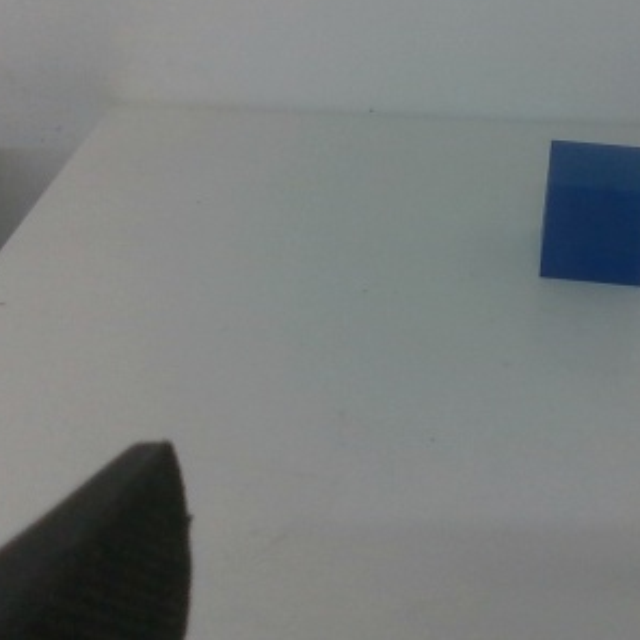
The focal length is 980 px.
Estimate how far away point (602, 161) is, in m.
0.463
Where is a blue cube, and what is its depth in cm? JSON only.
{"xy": [602, 176], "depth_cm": 44.8}
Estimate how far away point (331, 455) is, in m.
0.364
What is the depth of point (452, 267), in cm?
48.2
